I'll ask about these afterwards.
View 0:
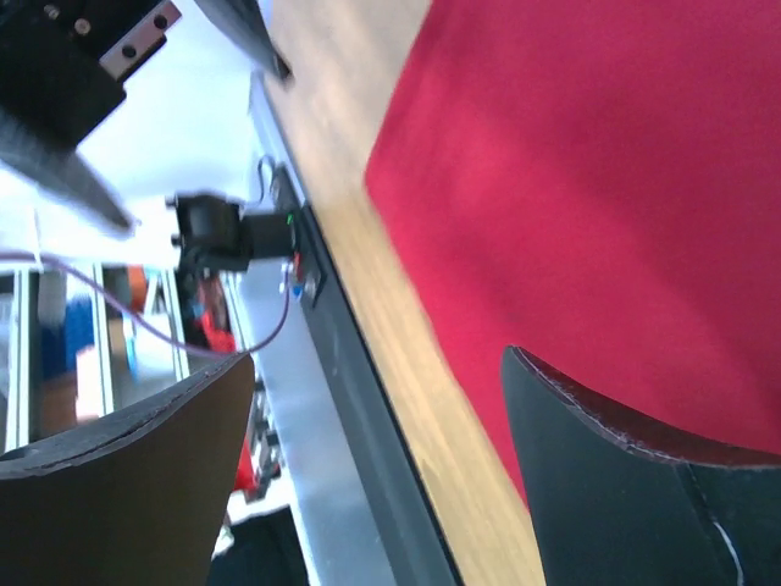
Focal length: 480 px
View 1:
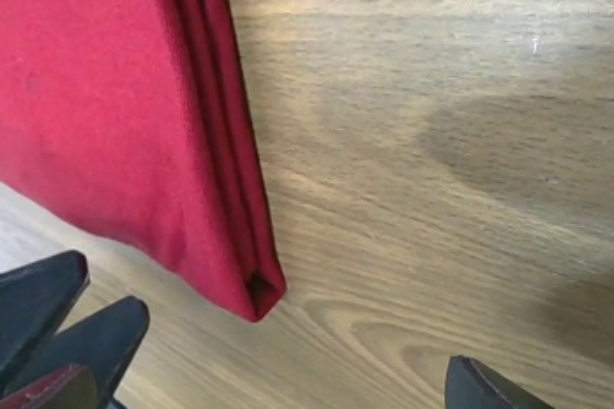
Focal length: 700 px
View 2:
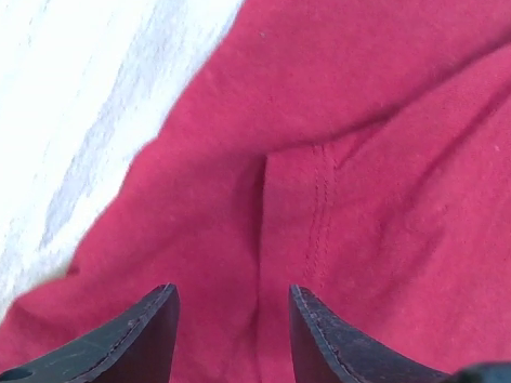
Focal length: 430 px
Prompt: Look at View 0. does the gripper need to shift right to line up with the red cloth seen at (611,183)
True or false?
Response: True

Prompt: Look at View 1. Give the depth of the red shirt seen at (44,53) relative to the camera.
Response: ~23.0 cm

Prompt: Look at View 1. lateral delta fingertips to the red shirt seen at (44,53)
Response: Left 7.6 cm

